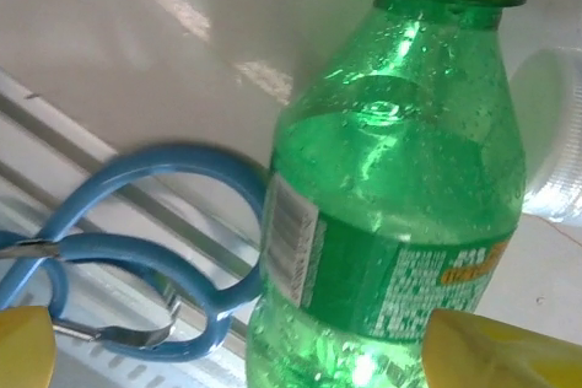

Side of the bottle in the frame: right.
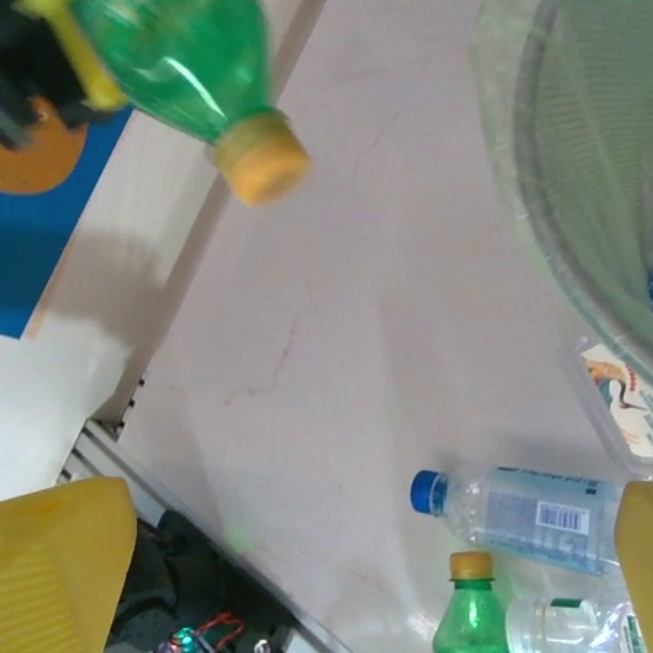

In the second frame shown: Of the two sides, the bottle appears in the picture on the left.
